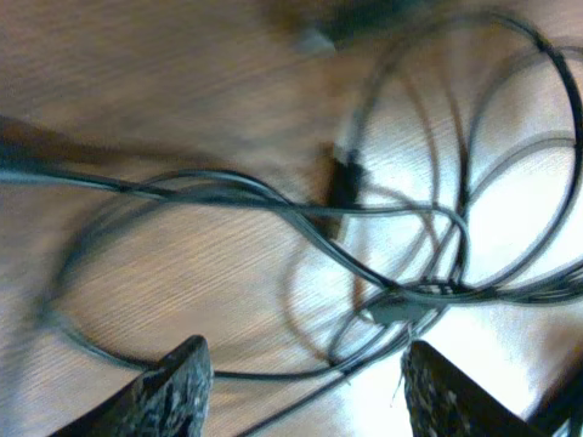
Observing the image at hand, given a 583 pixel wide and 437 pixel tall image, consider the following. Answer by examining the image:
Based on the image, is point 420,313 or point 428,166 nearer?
point 428,166

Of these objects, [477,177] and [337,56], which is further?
[477,177]

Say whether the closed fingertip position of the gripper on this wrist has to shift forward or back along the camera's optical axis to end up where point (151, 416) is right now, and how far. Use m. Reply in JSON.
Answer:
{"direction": "back", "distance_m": 0.033}

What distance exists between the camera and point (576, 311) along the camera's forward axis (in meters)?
0.310

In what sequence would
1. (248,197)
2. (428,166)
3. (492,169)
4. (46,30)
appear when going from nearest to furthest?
(46,30)
(248,197)
(428,166)
(492,169)

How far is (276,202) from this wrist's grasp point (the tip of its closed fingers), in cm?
6.5

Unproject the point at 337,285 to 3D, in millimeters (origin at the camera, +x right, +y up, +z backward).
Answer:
(20, -30, -173)

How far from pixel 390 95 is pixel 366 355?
0.125 meters

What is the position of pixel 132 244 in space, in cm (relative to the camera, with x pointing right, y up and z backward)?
(-4.9, -0.8, -12.6)

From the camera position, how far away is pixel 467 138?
18.4 cm

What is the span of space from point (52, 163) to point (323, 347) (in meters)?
0.129

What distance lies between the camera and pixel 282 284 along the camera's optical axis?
15.8 centimetres

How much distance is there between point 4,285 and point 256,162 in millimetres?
81

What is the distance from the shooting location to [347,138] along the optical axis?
152 mm

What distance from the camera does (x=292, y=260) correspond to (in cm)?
15.7

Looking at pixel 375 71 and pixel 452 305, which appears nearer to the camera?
pixel 375 71

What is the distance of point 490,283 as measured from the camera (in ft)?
0.763

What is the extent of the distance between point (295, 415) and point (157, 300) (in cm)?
9.4

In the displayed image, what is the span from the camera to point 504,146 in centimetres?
20.0

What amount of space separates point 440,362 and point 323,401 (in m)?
0.129

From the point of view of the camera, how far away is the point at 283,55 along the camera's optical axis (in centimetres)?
13.1

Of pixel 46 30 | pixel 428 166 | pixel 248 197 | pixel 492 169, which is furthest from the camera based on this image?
pixel 492 169

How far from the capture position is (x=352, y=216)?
0.165 m

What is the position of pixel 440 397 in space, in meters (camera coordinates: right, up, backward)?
(0.028, -0.033, -0.072)

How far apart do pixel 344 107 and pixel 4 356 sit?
13.5 cm

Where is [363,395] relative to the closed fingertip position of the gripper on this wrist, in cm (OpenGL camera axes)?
(3.3, -5.9, -11.0)

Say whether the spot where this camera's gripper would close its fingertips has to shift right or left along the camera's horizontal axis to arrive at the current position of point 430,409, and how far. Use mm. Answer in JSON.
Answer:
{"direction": "right", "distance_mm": 23}
